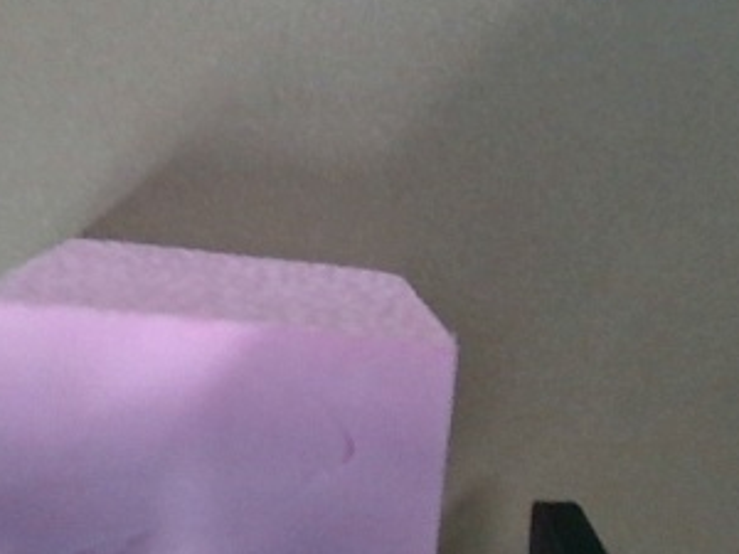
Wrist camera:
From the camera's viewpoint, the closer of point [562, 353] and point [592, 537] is point [592, 537].
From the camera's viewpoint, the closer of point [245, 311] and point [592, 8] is point [245, 311].
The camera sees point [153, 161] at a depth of 16.8 cm.
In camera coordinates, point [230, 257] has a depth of 16.7 cm.
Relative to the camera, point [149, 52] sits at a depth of 16.5 cm.
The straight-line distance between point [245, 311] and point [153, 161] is 5.8 cm.
